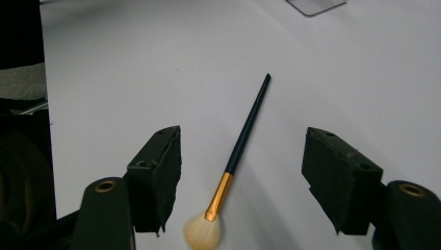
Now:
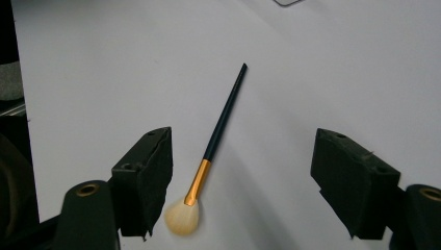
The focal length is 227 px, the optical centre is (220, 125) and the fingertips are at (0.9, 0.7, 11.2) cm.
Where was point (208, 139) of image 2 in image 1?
[230, 151]
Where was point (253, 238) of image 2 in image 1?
out of view
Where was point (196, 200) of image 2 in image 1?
[216, 216]
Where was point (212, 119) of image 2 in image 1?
[234, 130]
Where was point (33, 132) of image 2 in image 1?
[54, 134]
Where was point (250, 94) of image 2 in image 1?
[273, 105]
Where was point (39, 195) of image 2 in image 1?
[56, 194]
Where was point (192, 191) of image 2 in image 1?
[213, 205]
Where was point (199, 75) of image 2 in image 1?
[221, 84]
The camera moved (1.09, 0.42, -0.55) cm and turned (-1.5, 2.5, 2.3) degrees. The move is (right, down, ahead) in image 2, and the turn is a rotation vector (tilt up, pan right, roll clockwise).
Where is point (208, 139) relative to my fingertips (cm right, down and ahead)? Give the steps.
In image 1: (230, 151)
Lens distortion: small
Corrected for the turn = (230, 151) rotated by (1.5, -2.5, -2.3) degrees = (221, 145)
Disparity in x = 221 - 208 = 13 px
Pixels from centre = 221 - 220 = 1 px
Depth = (focal length * move right - pixels from centre * move ahead) / disparity = (227 * 1.09 - 1 * (-0.55)) / 13 = (247.43 - (-0.55)) / 13 = 247.98 / 13 = 19.1 cm
Right of the camera = (x - centre x) * depth / focal length = (208 - 220) * 19.1 / 227 = -1.0 cm
Down from the camera = (y - centre y) * depth / focal length = (139 - 125) * 19.1 / 227 = 1.2 cm
From the fingertips = (right, down, depth) - fingertips = (-1.0, 1.2, 19.1) - (0.9, 0.7, 11.2) = (-1.9, 0.5, 7.9) cm
Would the fingertips close on that exact spot? no
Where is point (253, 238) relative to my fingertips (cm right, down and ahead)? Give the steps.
In image 1: out of view, so can't triangulate
Estimated depth: about 15.0 cm
Right of the camera = (x - centre x) * depth / focal length = (253 - 220) * 15.0 / 227 = 2.2 cm
Down from the camera = (y - centre y) * depth / focal length = (238 - 125) * 15.0 / 227 = 7.5 cm
From the fingertips = (right, down, depth) - fingertips = (2.2, 7.5, 15.0) - (0.9, 0.7, 11.2) = (1.3, 6.8, 3.8) cm
Would the fingertips close on that exact spot? no
